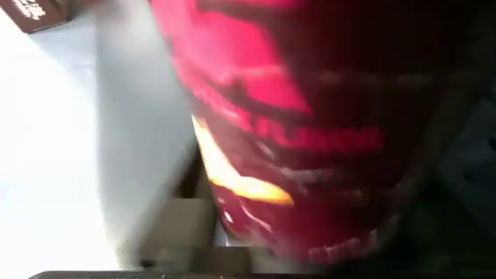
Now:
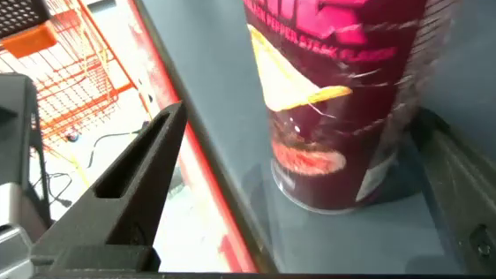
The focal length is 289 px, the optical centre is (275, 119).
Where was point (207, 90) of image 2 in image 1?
out of view
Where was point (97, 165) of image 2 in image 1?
[79, 187]
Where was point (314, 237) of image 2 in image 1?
out of view
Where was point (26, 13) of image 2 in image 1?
out of view
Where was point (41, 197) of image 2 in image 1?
out of view
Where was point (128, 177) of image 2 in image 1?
on the gripper
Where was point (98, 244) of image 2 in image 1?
on the gripper
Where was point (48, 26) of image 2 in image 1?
out of view
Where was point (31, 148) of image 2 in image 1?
out of view
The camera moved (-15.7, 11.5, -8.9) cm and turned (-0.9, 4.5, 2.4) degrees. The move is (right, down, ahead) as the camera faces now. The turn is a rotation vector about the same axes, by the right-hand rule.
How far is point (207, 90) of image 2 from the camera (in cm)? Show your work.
Match in image 1: out of view, so can't triangulate
Depth by eye ≈ 21.9 cm
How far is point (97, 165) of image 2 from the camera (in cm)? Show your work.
Match in image 1: (79, 187)
Lens distortion: small
Without the rotation = (79, 187) rotated by (0.9, -4.5, -2.4) degrees = (48, 195)
Disparity in x = 48 − 97 = -49 px
Pixels from centre = 48 − 275 = -227 px
Depth = (focal length × move right − pixels from centre × move ahead) ÷ disparity = (289 × (-15.7) − (-227) × (-8.9)) ÷ (-49) = (-4537.3 − 2020.3) ÷ (-49) = -6557.6 ÷ (-49) = 133.8 cm
